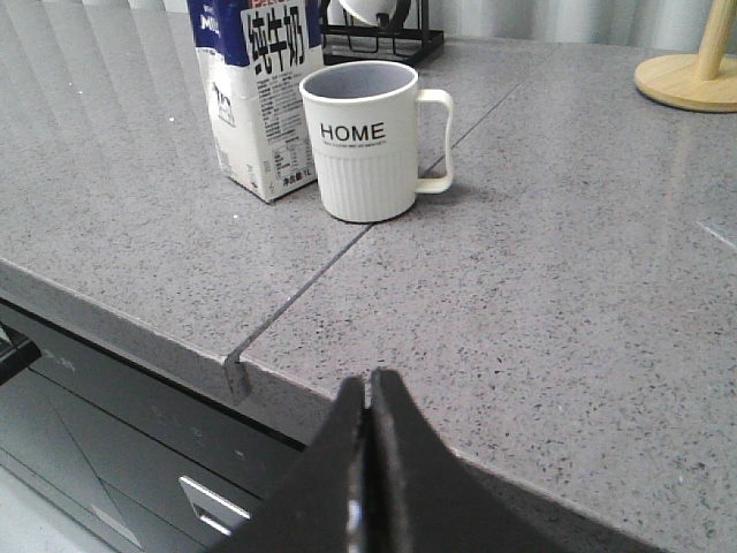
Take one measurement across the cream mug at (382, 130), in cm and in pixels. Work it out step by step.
Real size ~ 10.9 cm
Edge pixels: (369, 62), (399, 213)
Apparent size = sqrt((399 - 369)**2 + (213 - 62)**2) = 154 px
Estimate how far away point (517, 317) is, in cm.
30.9
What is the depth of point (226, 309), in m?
0.340
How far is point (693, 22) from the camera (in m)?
0.657
